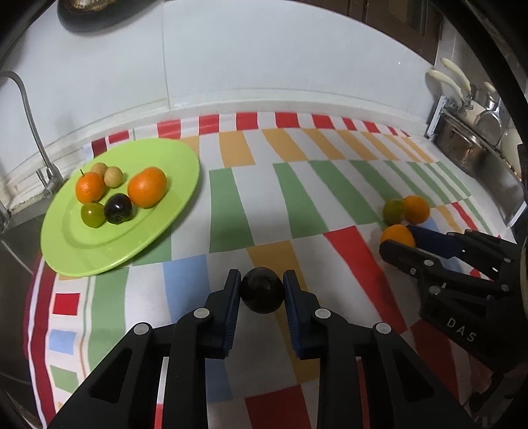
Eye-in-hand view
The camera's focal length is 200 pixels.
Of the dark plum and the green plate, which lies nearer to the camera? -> dark plum
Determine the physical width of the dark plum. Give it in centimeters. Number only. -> 2.5
